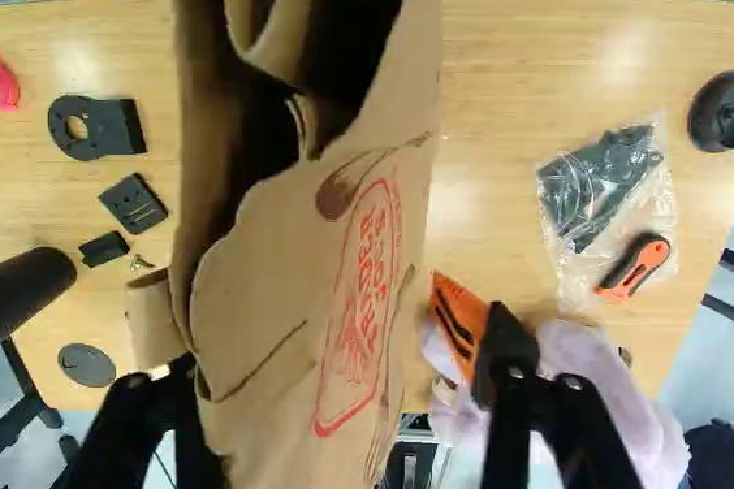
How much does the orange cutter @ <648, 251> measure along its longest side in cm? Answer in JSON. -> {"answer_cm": 10.5}
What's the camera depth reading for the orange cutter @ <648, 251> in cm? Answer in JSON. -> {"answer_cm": 39.3}
